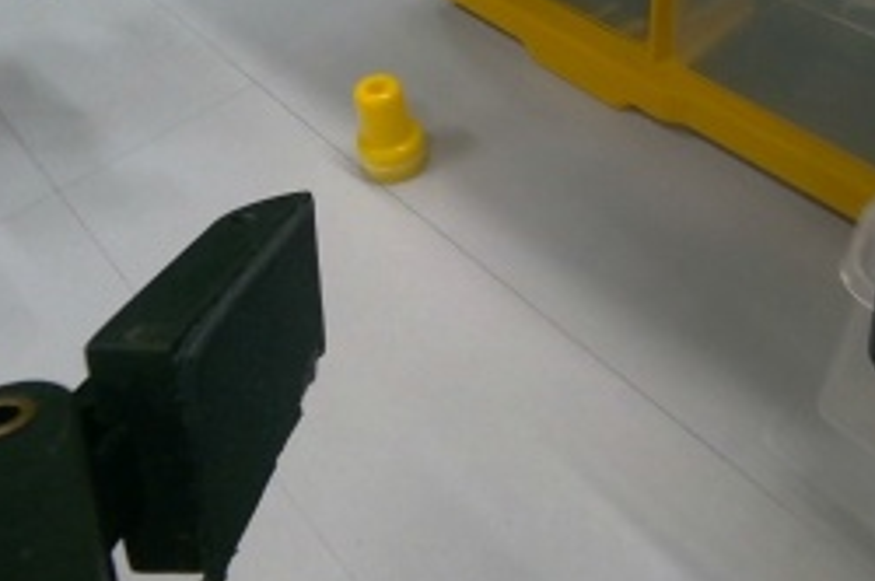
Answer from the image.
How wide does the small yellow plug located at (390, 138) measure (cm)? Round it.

2 cm.

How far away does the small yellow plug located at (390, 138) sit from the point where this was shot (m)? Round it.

0.28 m.

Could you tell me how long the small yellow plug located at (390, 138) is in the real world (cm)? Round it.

4 cm.

